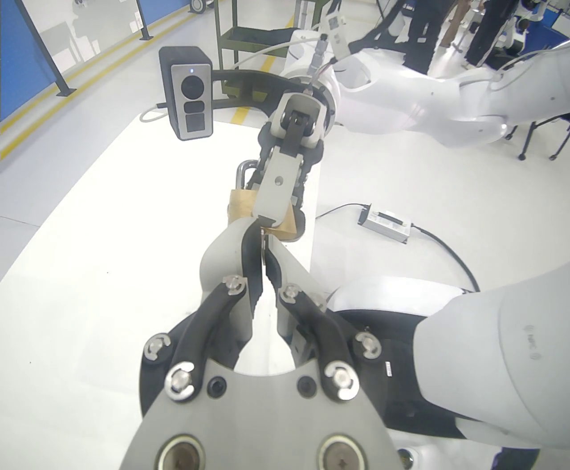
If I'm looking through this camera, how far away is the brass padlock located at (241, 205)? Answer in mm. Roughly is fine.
Seen from the camera, the brass padlock located at (241, 205) lies at a depth of 142 millimetres.

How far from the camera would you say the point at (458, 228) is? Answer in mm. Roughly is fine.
From the lens, the point at (458, 228) is about 1269 millimetres away.

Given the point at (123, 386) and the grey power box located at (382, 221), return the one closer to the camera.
Looking at the point at (123, 386) and the grey power box located at (382, 221), the camera sits closer to the point at (123, 386).

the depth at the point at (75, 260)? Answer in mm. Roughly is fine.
The z-distance from the camera to the point at (75, 260) is 400 millimetres.

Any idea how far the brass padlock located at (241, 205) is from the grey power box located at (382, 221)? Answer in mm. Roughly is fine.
The distance separating the brass padlock located at (241, 205) and the grey power box located at (382, 221) is roughly 1222 millimetres.

